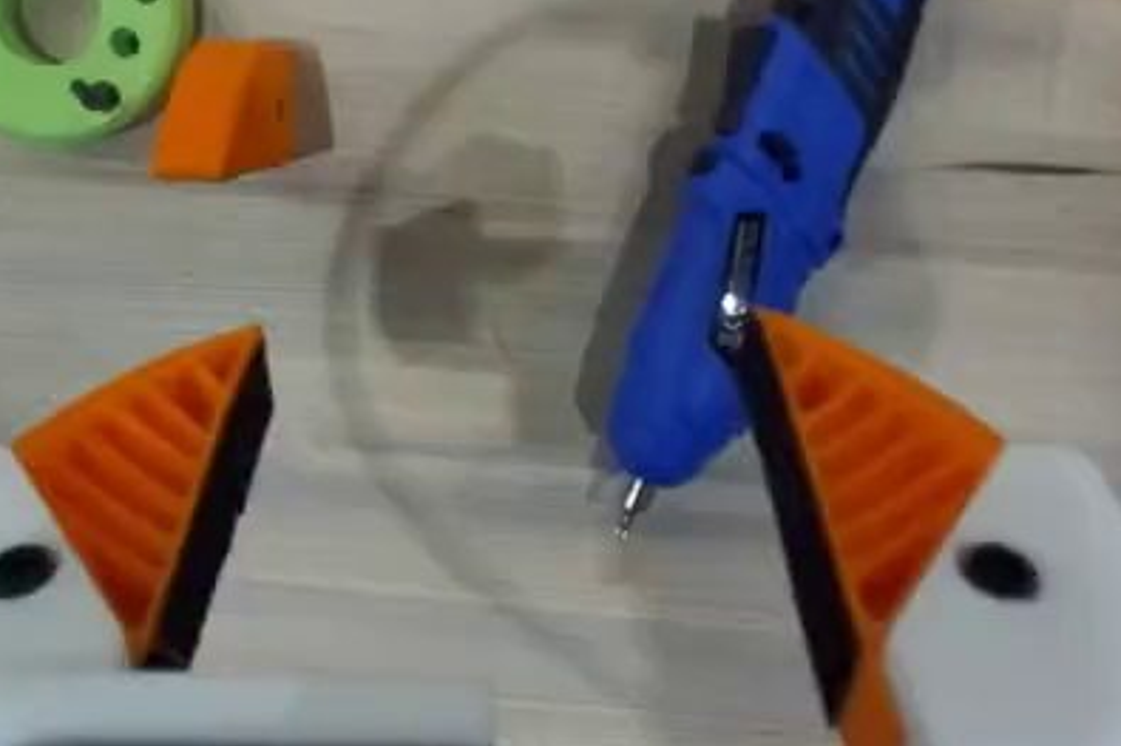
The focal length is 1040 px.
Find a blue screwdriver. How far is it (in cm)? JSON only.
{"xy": [764, 202], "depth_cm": 32.1}
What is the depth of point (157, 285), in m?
0.379
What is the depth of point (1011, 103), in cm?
35.5
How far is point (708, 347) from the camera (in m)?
0.330
